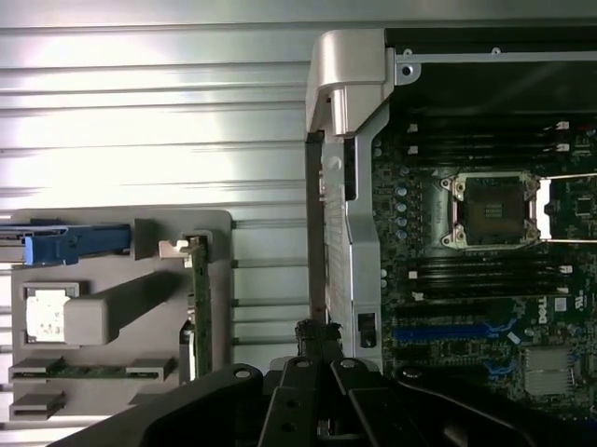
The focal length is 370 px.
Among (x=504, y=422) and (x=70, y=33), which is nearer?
(x=504, y=422)

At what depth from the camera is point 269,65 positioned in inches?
14.27

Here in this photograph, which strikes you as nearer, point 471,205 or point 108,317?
point 108,317

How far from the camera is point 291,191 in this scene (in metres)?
0.369

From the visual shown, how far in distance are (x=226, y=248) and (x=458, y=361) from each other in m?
0.255

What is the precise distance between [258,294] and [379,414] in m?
0.299

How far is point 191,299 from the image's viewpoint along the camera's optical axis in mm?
294

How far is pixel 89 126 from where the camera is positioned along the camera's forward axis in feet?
1.191

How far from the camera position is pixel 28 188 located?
36.6 cm

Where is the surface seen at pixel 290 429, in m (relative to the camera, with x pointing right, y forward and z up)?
(-0.001, 0.076, -0.042)

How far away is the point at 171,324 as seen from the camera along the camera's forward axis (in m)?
0.366

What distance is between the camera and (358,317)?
0.671ft

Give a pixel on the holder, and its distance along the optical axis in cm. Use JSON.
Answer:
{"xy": [177, 220], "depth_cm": 36.4}

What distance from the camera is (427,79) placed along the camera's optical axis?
237 mm

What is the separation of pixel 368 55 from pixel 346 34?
0.017 m

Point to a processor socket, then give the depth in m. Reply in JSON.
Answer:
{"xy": [493, 209], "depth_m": 0.353}

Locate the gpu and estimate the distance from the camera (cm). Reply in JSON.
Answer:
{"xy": [198, 302], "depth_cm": 29.5}

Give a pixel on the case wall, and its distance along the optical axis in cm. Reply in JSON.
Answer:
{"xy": [359, 242], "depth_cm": 20.3}

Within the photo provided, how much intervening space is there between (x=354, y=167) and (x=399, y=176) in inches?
5.82

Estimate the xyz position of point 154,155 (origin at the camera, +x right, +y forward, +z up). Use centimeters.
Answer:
(-14.3, 36.5, 7.2)

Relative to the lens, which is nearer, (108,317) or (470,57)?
(470,57)
